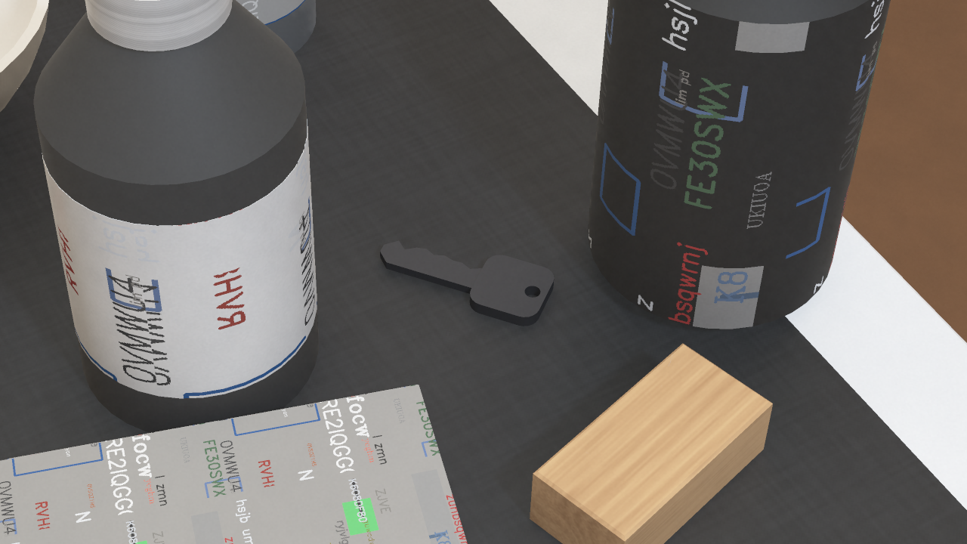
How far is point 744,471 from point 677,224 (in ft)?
0.20

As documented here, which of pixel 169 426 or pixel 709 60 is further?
pixel 169 426

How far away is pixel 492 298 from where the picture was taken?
498 millimetres

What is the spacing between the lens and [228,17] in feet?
1.35

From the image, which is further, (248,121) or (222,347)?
(222,347)

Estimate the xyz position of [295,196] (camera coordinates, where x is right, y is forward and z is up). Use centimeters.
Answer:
(-4.1, 43.5, 1.7)

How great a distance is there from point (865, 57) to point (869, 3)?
0.70 inches

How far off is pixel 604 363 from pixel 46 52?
192mm

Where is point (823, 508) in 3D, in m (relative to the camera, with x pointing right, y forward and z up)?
(0.079, 0.459, -0.055)

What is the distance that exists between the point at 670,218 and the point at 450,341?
2.58 inches

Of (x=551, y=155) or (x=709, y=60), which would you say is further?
(x=551, y=155)

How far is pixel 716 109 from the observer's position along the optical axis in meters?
0.44

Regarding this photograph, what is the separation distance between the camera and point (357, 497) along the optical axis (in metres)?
0.44

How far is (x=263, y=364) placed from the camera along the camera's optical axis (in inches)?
18.07

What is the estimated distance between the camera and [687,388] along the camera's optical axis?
1.506 feet

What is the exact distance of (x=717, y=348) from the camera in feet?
1.62

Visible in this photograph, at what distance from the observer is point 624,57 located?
44.8 centimetres
